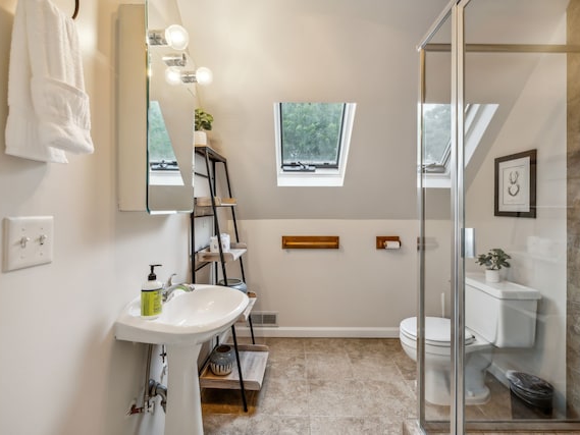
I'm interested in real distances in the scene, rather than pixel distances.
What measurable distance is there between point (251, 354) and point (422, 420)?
3.97 ft

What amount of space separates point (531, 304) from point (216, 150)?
7.45ft

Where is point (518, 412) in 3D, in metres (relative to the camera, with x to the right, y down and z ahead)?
(1.17, 0.99, 1.51)

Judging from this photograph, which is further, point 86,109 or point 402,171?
point 402,171

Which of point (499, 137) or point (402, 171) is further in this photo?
point (402, 171)

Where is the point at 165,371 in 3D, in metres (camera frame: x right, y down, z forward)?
(-0.63, 0.78, 1.53)

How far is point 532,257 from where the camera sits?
1546 millimetres

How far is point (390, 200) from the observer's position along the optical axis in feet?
8.77

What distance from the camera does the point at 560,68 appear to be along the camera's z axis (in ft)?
4.68

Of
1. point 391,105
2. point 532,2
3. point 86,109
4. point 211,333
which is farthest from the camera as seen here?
point 391,105

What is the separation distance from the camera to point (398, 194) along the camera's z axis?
2.63m

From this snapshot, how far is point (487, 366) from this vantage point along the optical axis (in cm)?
160

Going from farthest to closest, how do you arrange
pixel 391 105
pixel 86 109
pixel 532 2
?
pixel 391 105 → pixel 532 2 → pixel 86 109

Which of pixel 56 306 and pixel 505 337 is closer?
pixel 56 306

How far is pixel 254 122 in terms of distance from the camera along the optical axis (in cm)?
225

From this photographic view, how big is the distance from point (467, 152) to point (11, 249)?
5.21 ft

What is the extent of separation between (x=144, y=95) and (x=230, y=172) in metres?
1.39

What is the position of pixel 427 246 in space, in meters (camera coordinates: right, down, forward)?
(0.73, 0.15, 1.57)

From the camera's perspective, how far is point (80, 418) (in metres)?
0.95

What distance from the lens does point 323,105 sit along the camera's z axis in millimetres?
2421

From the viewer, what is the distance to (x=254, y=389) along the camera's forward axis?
6.10 feet

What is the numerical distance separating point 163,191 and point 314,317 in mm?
2015

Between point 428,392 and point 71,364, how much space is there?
1600mm
